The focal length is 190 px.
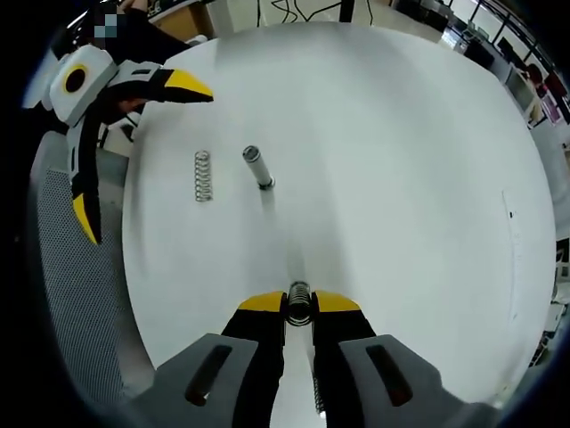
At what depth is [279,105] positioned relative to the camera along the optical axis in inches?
7.62

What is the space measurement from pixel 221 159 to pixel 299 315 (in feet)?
0.526

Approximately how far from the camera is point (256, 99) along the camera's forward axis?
198 mm

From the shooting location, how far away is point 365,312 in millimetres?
142

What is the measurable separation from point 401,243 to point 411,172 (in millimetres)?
77

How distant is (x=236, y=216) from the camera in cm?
16.6

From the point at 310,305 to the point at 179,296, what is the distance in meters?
0.136

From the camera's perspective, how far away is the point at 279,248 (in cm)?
15.9

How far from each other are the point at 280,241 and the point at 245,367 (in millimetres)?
121

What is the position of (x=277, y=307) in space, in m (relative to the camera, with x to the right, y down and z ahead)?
(-0.008, 0.049, 0.085)

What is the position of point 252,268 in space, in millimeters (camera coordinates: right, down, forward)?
(-35, 51, 155)

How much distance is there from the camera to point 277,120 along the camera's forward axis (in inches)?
7.41

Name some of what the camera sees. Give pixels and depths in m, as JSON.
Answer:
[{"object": "spring", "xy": [300, 309], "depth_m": 0.104}]

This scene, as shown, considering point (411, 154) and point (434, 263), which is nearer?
point (434, 263)

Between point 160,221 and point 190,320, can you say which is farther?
point 160,221

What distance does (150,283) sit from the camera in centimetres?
15.3

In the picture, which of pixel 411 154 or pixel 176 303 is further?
pixel 411 154

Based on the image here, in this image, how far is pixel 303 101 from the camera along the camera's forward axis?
0.636 feet
